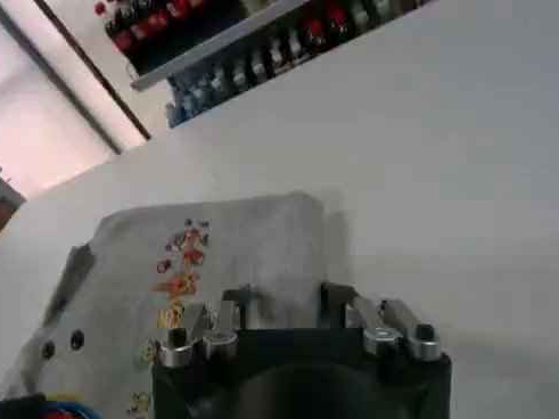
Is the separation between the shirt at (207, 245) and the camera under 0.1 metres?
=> No.
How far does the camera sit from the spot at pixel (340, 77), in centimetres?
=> 43.5
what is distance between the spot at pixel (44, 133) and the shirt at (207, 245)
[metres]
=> 2.308
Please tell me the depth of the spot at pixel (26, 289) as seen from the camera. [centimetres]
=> 43.5
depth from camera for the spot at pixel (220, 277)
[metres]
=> 0.269
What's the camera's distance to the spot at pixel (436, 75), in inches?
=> 13.8
